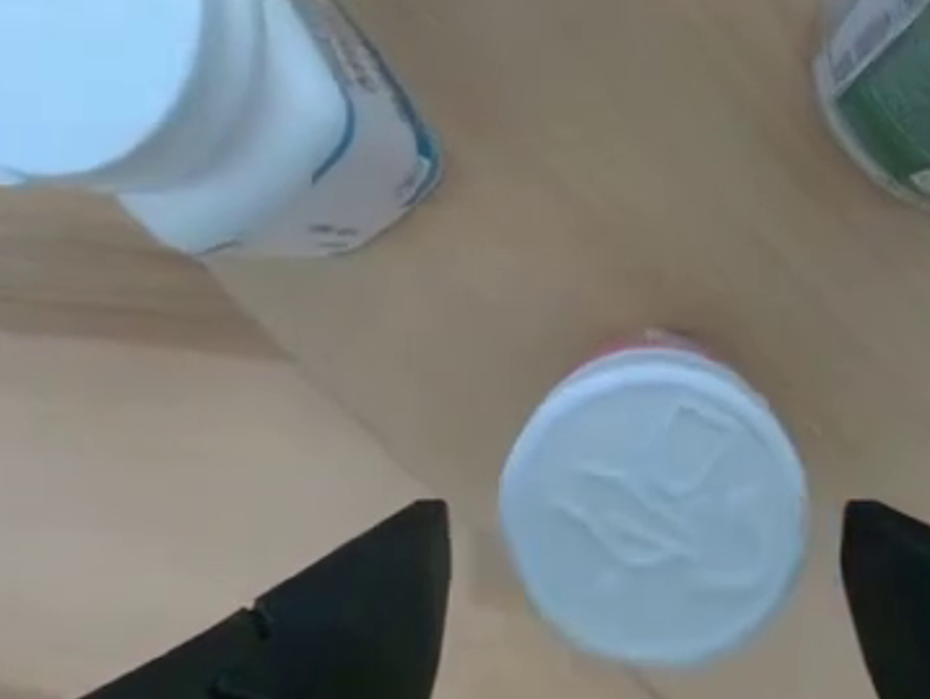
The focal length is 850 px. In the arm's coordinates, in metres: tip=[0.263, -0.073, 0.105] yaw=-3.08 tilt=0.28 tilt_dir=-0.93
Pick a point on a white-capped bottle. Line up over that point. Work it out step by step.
White-capped bottle: pixel (653, 505)
Going straight down, the gripper lands at: (655, 531)
Gap right in the picture ≈ 0.000 m
Gap up in the picture ≈ 0.005 m
Picture right, in the arm's axes = (cos(yaw), sin(yaw)) = (cos(-3.08), sin(-3.08)) = (-0.998, -0.062)
Picture up, in the arm's axes = (-sin(yaw), cos(yaw)) = (0.062, -0.998)
Move = gap right · picture right + gap up · picture up = 0.000 · (-0.998, -0.062) + 0.005 · (0.062, -0.998) = (0.000, -0.005) m
Target = tip + move = (0.263, -0.073) + (0.000, -0.005) = (0.263, -0.078) m
Distance to move = √(0.000² + (-0.005)²) = 0.005 m
Lined up before moving (within 0.02 m)? 0.005 < 0.02, so yes
